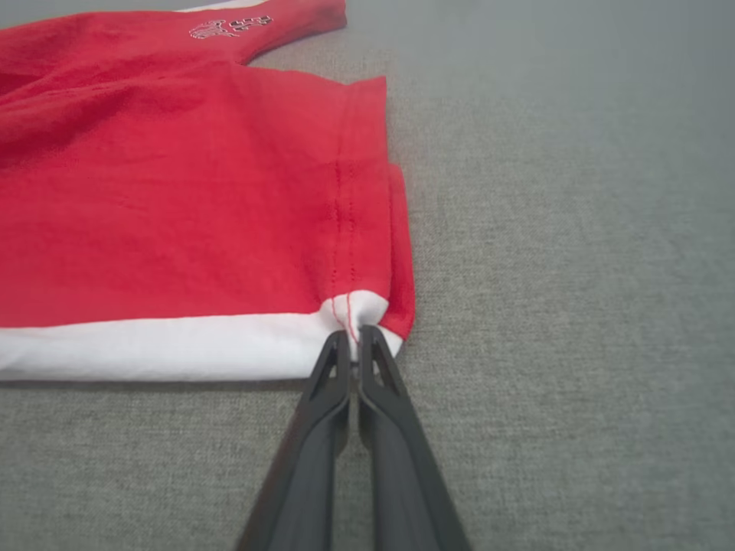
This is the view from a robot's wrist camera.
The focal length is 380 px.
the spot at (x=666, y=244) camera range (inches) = 5.1
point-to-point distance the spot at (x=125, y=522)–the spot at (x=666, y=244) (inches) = 7.2
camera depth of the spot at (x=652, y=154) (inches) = 6.2
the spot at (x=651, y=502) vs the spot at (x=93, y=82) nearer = spot at (x=651, y=502)
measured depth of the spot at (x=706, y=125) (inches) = 6.7
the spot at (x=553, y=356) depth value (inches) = 4.2
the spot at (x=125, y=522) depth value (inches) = 3.6
